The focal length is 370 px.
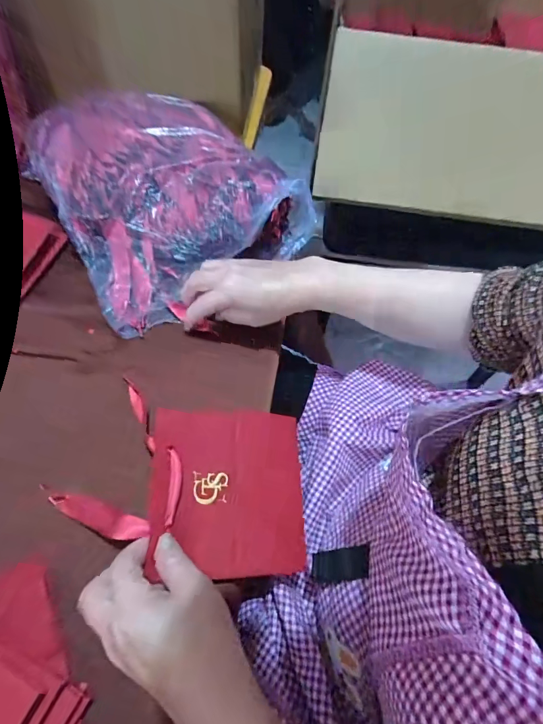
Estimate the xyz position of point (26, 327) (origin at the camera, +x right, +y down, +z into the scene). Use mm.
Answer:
(-272, -38, 413)

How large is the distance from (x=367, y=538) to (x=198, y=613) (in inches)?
6.26

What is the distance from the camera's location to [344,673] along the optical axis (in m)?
0.292

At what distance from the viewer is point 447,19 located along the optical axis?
835 mm

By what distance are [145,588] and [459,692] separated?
0.597ft

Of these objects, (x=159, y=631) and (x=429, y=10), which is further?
(x=429, y=10)

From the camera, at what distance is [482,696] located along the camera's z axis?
16.6cm

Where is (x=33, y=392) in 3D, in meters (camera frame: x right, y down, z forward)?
(-0.251, 0.032, 0.392)

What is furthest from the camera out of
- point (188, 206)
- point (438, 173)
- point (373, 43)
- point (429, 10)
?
point (429, 10)

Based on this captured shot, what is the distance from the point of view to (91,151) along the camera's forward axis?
0.416 m

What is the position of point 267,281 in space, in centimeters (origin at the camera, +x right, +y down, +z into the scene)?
(-0.4, -8.0, 37.0)

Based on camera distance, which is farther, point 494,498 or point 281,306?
point 281,306

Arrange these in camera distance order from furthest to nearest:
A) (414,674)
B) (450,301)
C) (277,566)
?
1. (450,301)
2. (277,566)
3. (414,674)

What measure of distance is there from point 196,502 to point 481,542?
216mm

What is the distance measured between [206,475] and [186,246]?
243 mm

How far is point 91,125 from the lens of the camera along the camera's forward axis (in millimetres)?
447

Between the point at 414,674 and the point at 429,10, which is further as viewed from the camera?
the point at 429,10

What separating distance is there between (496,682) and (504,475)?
0.096m

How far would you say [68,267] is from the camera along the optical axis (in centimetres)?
45.2

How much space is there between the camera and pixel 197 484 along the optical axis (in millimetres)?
329

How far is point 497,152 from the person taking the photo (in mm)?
637

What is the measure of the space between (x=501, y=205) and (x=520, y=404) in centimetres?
68.7

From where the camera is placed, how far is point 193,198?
42.8 centimetres
